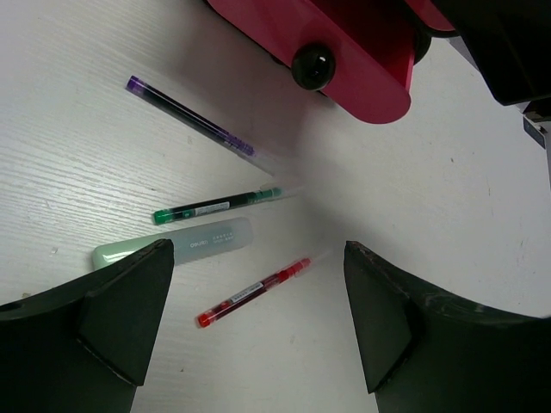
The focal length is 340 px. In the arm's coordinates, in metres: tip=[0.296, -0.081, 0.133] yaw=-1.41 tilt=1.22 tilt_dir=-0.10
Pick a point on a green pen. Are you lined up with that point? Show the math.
Green pen: at (272, 193)
Where the gripper would land if lowered vertically: (166, 266)
Offset right in the image ≈ 0.086 m
Offset up in the image ≈ 0.068 m
Image right, in the arm's axes = (cos(yaw), sin(yaw)) = (cos(-1.41), sin(-1.41)) = (0.160, -0.987)
Image up, in the arm's axes = (-sin(yaw), cos(yaw)) = (0.987, 0.160)
Move = offset right × image right + offset up × image up = 0.086 × (0.160, -0.987) + 0.068 × (0.987, 0.160) = (0.081, -0.074) m
Target = tip + move = (0.296, -0.081) + (0.081, -0.074) = (0.377, -0.155) m
Distance to move = √(0.081² + (-0.074)²) = 0.110 m
Lined up (within 0.02 m)? 0.110 ≥ 0.02, so no
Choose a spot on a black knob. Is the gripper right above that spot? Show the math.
Black knob: at (312, 66)
Where the gripper would land if lowered vertically: (166, 266)
Offset right in the image ≈ 0.053 m
Offset up in the image ≈ 0.126 m
Image right, in the arm's axes = (cos(yaw), sin(yaw)) = (cos(-1.41), sin(-1.41)) = (0.160, -0.987)
Image up, in the arm's axes = (-sin(yaw), cos(yaw)) = (0.987, 0.160)
Move = offset right × image right + offset up × image up = 0.053 × (0.160, -0.987) + 0.126 × (0.987, 0.160) = (0.133, -0.032) m
Target = tip + move = (0.296, -0.081) + (0.133, -0.032) = (0.429, -0.113) m
Distance to move = √(0.133² + (-0.032)²) = 0.137 m
Lined up (within 0.02 m)? 0.137 ≥ 0.02, so no
